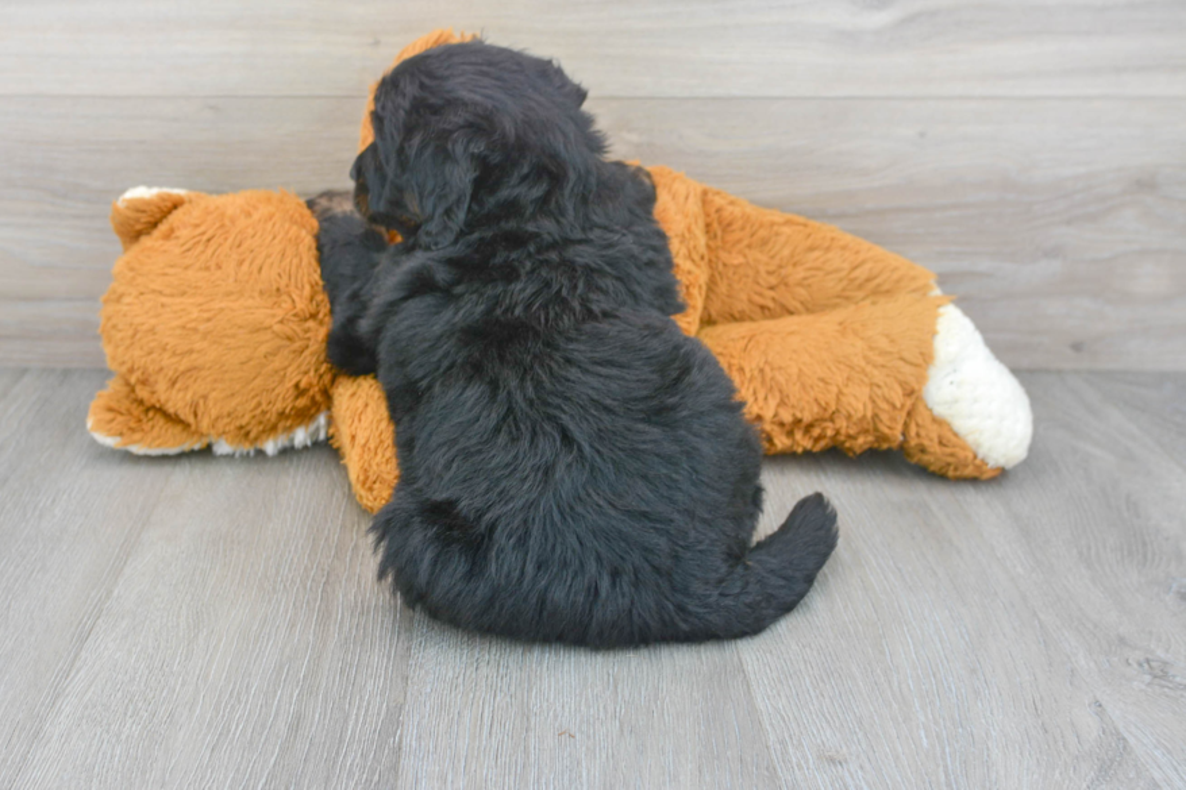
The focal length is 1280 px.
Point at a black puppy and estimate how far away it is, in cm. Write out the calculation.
Pixel: (547, 376)
Opposite edges: (401, 64), (665, 639)
Apparent size = sqrt((665 - 401)^2 + (639 - 64)^2) = 633 px
Real size ≈ 29.4 cm
Depth = focal length * real size / apparent size = 1280 * 29.4 / 633 = 59.5 cm
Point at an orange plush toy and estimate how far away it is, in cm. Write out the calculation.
Pixel: (736, 281)
Opposite edges: (101, 322), (1007, 369)
Apparent size = sqrt((1007 - 101)^2 + (369 - 322)^2) = 907 px
Real size ≈ 50.0 cm
Depth = focal length * real size / apparent size = 1280 * 50.0 / 907 = 70.6 cm
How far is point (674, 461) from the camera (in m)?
0.58
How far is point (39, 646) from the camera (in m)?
0.59
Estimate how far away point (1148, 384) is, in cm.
83.0
